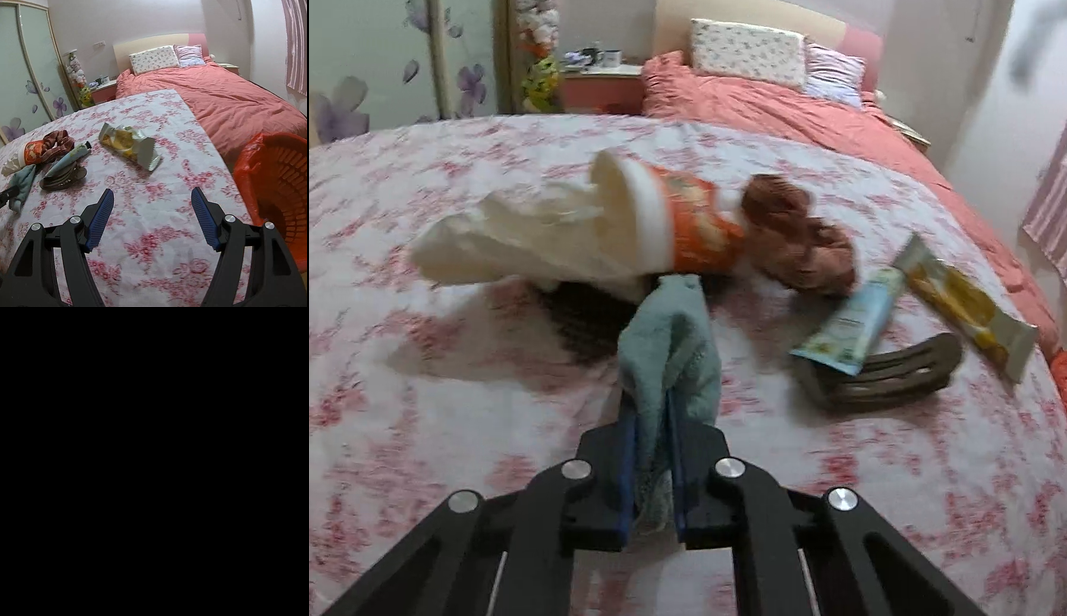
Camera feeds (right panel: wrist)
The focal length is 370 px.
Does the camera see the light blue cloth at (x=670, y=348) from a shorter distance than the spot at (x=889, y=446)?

yes

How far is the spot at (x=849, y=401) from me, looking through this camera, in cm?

16.3cm

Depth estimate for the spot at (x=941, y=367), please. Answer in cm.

16.4cm

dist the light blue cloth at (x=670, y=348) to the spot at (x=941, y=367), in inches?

6.0in

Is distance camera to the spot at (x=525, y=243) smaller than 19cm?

yes

